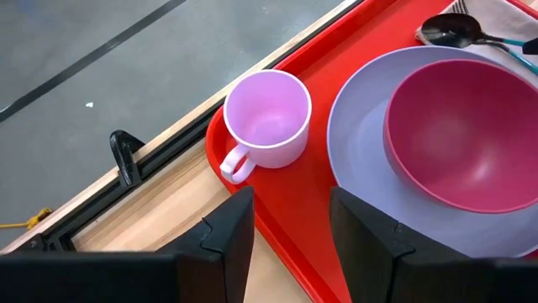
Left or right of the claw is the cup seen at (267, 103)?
Left.
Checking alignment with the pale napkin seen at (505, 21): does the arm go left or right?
Right.
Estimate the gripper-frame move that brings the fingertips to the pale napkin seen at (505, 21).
Right: 29.9 centimeters, up: 9.8 centimeters, forward: 30.0 centimeters.
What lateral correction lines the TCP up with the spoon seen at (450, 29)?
Right: 23.0 centimeters.
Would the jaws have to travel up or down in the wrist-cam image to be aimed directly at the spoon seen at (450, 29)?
Up.
